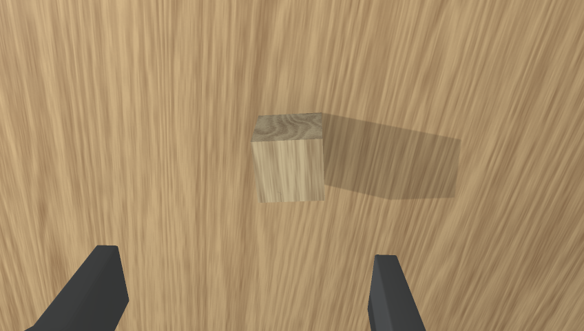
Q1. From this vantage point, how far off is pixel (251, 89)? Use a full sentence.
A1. Pixel (251, 89) has a depth from the camera of 0.178 meters.

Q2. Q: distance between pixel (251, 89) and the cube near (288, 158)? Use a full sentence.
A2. The real-world distance between pixel (251, 89) and the cube near (288, 158) is approximately 0.036 meters.

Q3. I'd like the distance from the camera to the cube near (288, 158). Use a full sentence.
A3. In camera coordinates, the cube near (288, 158) has a depth of 0.163 meters.

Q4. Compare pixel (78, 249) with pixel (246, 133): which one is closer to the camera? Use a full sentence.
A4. When pixel (78, 249) and pixel (246, 133) are compared by distance to the camera, the closer is pixel (246, 133).

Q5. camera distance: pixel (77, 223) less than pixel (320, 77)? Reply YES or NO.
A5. NO

